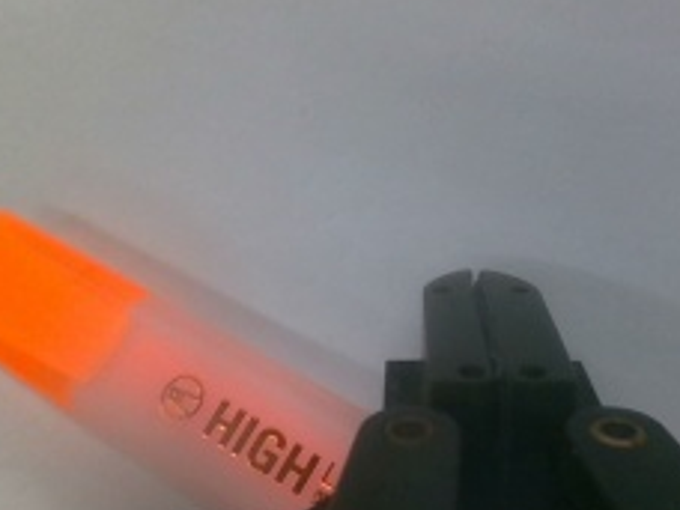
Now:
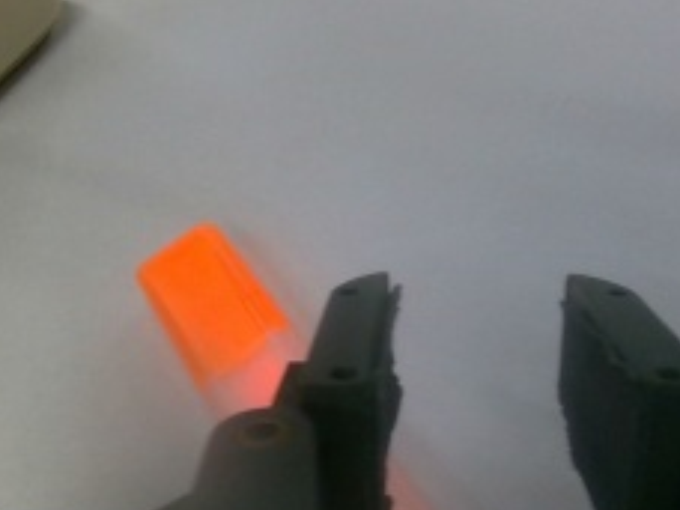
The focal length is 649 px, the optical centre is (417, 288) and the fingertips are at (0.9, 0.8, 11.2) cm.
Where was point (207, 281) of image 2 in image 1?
[24, 274]
